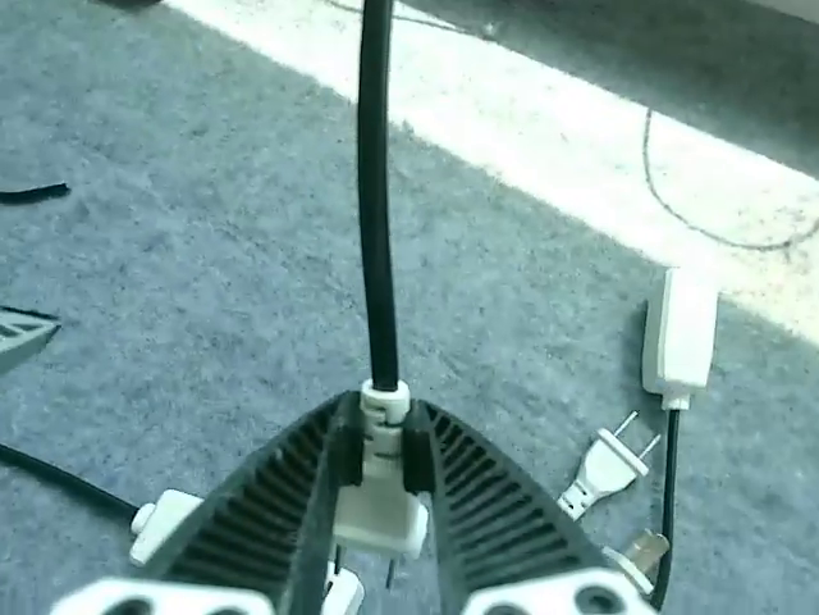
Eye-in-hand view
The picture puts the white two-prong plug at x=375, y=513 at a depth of 12.7 cm.
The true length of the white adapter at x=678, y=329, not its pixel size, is 5.7 cm.
